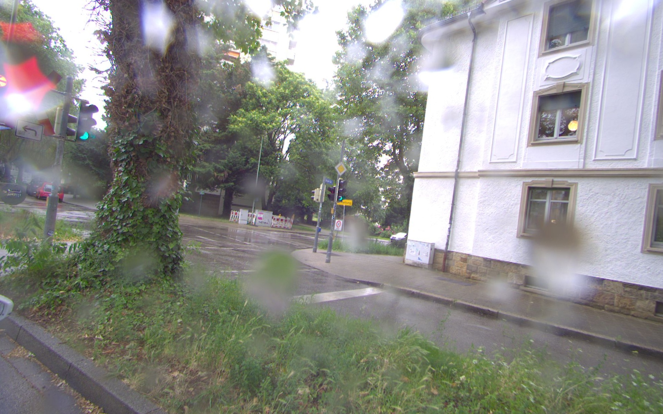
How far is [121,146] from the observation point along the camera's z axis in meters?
32.6

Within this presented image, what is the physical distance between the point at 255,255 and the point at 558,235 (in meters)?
10.1

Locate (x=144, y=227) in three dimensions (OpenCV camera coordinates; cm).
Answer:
(-231, 13, 416)

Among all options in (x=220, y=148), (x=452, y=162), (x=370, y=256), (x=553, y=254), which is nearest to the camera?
(x=553, y=254)

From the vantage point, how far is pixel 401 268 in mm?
13225

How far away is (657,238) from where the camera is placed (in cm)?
923

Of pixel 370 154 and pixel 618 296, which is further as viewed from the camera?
pixel 370 154

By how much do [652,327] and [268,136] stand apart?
35908mm

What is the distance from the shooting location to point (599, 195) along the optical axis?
9.97 metres

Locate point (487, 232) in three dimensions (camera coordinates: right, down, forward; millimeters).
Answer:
(5528, 543, 12240)

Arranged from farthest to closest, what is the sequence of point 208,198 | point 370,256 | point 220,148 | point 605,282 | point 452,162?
point 208,198
point 220,148
point 370,256
point 452,162
point 605,282

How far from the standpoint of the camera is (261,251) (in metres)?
13.9

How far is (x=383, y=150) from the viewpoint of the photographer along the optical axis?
22011 millimetres

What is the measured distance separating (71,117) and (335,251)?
42.3 ft

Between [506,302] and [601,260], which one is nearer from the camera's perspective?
[506,302]

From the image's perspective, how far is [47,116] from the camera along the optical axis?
6.63 m

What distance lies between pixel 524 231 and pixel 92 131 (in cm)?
1236

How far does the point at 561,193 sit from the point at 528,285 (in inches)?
123

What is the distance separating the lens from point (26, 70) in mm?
6297

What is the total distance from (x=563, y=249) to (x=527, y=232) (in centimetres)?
120

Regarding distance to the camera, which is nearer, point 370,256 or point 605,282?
point 605,282

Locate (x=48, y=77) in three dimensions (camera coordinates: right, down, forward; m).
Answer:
(-5.49, -2.58, 6.56)

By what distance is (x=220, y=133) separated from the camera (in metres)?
35.2
